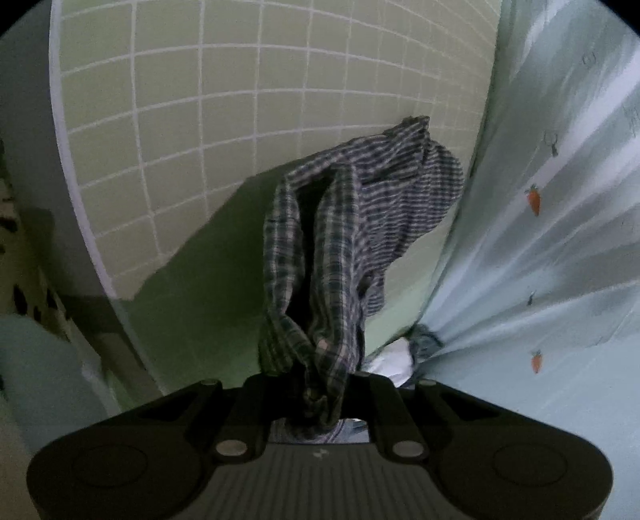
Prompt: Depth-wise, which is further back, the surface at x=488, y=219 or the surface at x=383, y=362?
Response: The surface at x=383, y=362

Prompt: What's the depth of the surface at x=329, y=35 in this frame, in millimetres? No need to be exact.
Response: 152mm

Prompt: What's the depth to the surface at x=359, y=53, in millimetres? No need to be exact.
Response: 178mm

